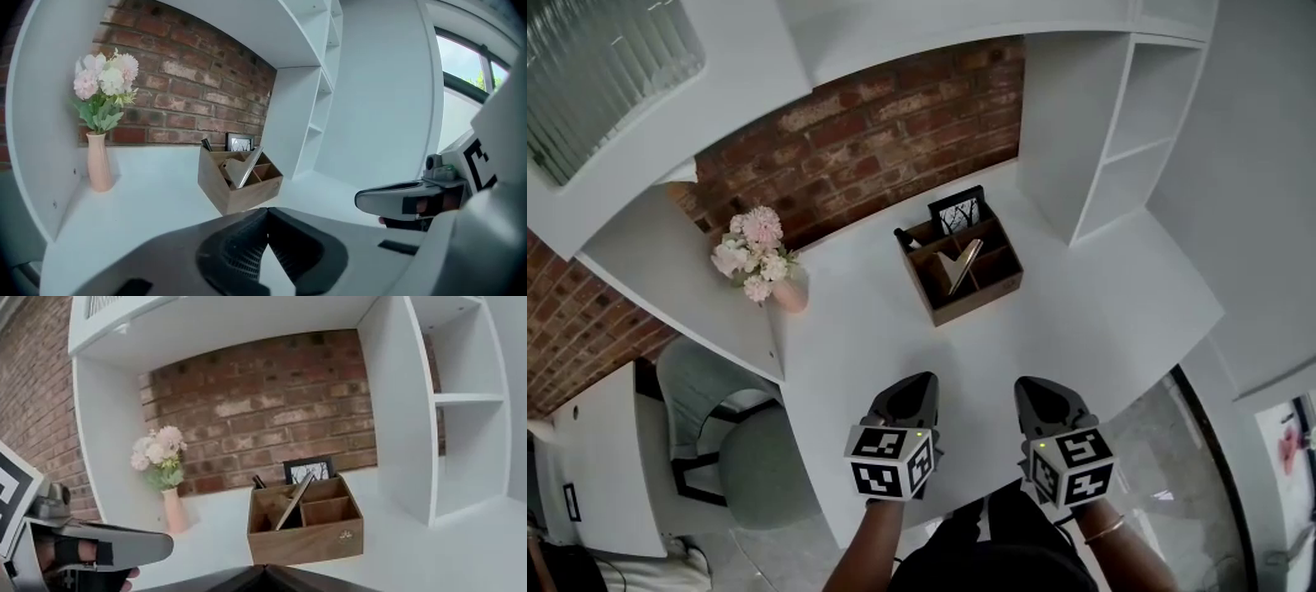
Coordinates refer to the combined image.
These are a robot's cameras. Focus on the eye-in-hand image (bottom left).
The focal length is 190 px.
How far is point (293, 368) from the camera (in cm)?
56.1
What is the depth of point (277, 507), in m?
0.393
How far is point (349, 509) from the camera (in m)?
0.332
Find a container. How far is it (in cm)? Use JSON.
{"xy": [304, 543], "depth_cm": 30.4}
